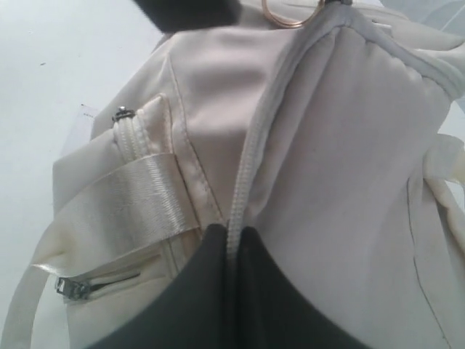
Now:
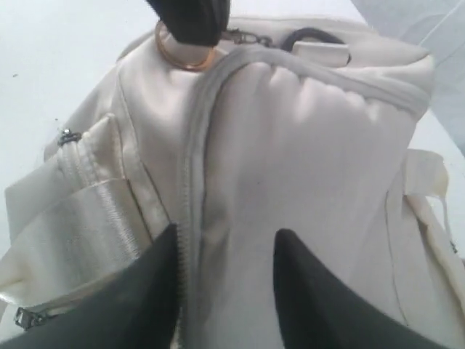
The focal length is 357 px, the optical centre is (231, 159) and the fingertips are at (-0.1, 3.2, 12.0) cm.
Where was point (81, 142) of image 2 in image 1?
[136, 118]
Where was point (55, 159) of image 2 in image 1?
[110, 133]
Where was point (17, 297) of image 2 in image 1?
[59, 268]
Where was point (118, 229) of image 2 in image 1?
[165, 199]
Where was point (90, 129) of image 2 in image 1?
[143, 107]
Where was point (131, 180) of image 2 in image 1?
[178, 155]
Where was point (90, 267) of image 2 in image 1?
[138, 235]
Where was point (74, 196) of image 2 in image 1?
[127, 167]
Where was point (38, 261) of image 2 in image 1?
[85, 230]
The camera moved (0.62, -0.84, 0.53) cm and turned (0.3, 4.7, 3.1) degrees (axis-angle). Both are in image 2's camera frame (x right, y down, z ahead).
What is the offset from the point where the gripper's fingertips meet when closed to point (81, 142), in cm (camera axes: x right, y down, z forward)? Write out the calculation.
Match in image 1: (136, 118)
Lens distortion: small, but the parallax is too slight for a reliable depth
Depth by eye ≈ 16.2 cm
Right of the camera = (x - centre x) × depth / focal length = (81 - 231) × 16.2 / 357 = -6.8 cm
Down from the camera = (y - centre y) × depth / focal length = (142 - 159) × 16.2 / 357 = -0.8 cm
From the fingertips = (right, down, depth) - fingertips = (-6.8, -0.8, 16.2) - (-0.1, 3.2, 12.0) = (-6.7, -4.0, 4.2) cm
Between the fingers? no
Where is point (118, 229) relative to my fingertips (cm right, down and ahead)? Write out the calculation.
Match in image 1: (165, 199)
Lens distortion: small
Without the rotation = (165, 199) rotated by (-0.3, -4.7, -3.1) degrees = (137, 206)
Disparity in y = 206 - 229 = -23 px
Pixels from centre = 206 - 159 = 47 px
Depth = (focal length × move down - pixels from centre × move ahead) / disparity = (357 × (-0.84) - 47 × 0.53) / (-23) = (-299.88 - 24.91) / (-23) = -324.79 / (-23) = 14.1 cm
Right of the camera = (x - centre x) × depth / focal length = (118 - 231) × 14.1 / 357 = -4.5 cm
Down from the camera = (y - centre y) × depth / focal length = (229 - 159) × 14.1 / 357 = 2.8 cm
From the fingertips = (right, down, depth) - fingertips = (-4.5, 2.8, 14.1) - (-0.1, 3.2, 12.0) = (-4.4, -0.4, 2.1) cm
Between the fingers? no
